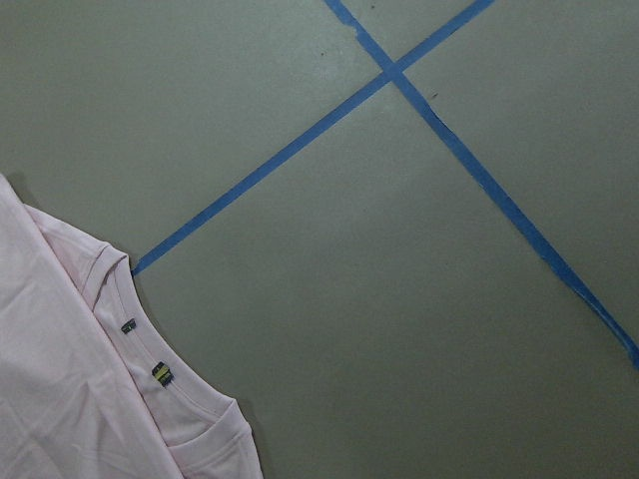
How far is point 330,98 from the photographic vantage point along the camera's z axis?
1.207 feet

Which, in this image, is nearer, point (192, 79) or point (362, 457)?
point (362, 457)

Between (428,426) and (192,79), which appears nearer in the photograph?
(428,426)

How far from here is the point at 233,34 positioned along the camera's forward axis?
1.337ft

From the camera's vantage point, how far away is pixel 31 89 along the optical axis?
1.518 ft

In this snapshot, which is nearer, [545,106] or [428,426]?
[428,426]

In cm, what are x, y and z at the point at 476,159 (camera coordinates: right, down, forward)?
(11.0, -5.6, 32.6)

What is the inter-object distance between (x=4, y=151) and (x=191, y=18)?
0.23 meters

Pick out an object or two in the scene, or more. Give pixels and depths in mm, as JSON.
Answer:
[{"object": "collar", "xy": [160, 373], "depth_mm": 360}]

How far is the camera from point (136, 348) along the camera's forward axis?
0.37 meters

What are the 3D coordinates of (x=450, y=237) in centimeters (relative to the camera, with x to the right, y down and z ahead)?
(9.0, -0.1, 32.0)

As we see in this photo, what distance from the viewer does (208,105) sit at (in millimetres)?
399

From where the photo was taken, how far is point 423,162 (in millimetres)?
337

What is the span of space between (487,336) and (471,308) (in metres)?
0.02

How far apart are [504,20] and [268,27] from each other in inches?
7.55

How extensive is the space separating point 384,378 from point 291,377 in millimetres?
68

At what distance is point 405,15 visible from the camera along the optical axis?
36.4 cm

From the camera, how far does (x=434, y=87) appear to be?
34.6cm
